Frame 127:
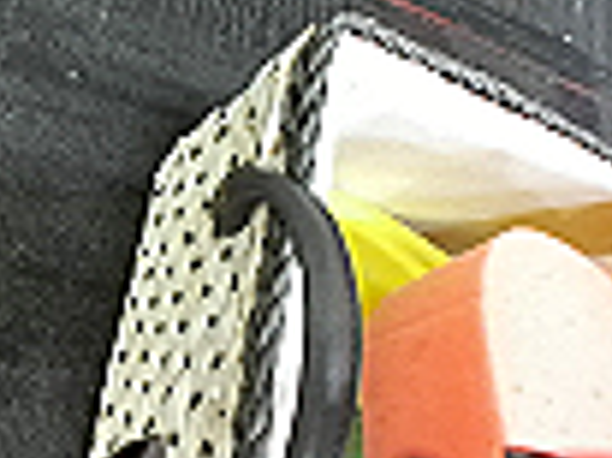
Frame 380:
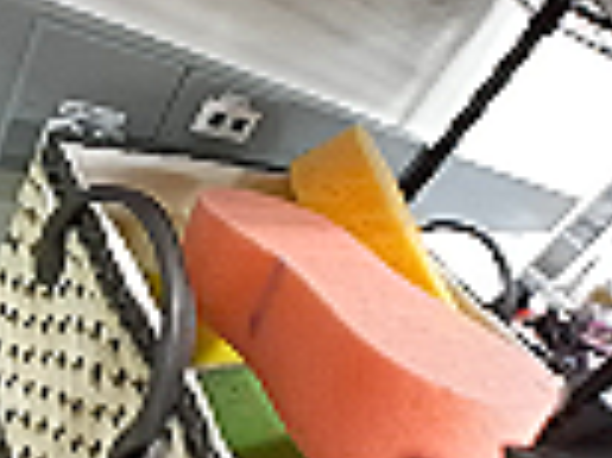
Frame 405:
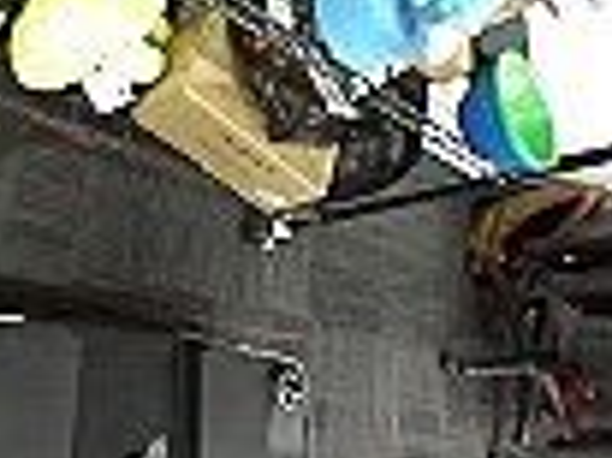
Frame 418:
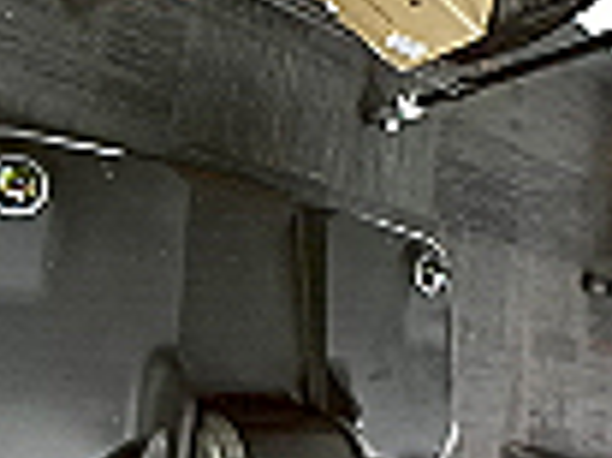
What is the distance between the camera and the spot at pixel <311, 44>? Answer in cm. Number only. 102.8
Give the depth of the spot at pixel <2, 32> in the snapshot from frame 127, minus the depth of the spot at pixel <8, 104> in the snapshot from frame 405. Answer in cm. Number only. -38.6
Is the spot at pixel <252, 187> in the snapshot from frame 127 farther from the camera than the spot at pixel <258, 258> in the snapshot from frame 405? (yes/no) No.
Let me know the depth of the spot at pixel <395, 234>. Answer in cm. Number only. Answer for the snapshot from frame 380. 39.7
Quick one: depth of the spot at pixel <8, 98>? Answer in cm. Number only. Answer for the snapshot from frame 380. 35.3
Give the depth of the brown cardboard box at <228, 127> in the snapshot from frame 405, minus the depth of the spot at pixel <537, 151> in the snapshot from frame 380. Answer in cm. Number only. -29.8
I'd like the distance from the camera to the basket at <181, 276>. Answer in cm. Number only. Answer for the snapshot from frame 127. 24.2
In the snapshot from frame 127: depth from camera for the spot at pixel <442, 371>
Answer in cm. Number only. 18.3
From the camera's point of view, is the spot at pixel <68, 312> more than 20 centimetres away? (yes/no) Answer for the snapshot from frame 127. Yes.
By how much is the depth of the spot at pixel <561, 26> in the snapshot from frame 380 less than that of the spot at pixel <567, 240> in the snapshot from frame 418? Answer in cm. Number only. 83.3
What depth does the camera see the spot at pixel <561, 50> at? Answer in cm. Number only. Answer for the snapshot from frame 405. 124.6
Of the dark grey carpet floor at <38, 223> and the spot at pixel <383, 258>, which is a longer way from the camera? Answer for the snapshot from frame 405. spot at pixel <383, 258>
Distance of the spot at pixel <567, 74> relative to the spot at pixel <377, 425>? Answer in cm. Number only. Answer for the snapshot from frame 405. 98.6
